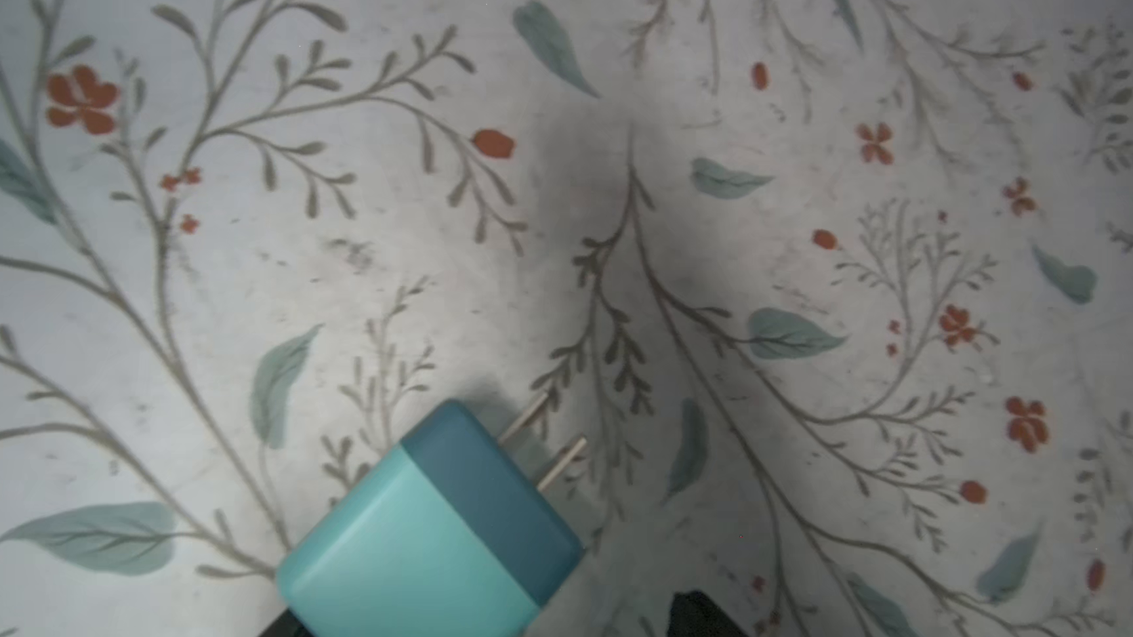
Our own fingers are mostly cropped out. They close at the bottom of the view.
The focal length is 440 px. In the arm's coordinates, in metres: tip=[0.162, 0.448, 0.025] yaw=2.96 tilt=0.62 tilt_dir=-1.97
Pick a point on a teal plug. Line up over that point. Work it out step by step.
Teal plug: pixel (430, 564)
Spot straight below the gripper: (516, 616)
Error right in the image ≈ -0.018 m
Error up in the image ≈ 0.015 m
Image right, in the arm's axes = (cos(yaw), sin(yaw)) = (cos(2.96), sin(2.96)) = (-0.984, 0.181)
Image up, in the arm's axes = (-sin(yaw), cos(yaw)) = (-0.181, -0.984)
Move = error right × image right + error up × image up = -0.018 × (-0.984, 0.181) + 0.015 × (-0.181, -0.984) = (0.015, -0.018) m
New position = tip + move = (0.162, 0.448) + (0.015, -0.018) = (0.177, 0.430) m
Length of the move = √(0.015² + (-0.018)²) = 0.023 m
Lined up to begin with (within 0.02 m)? 0.023 ≥ 0.02, so no
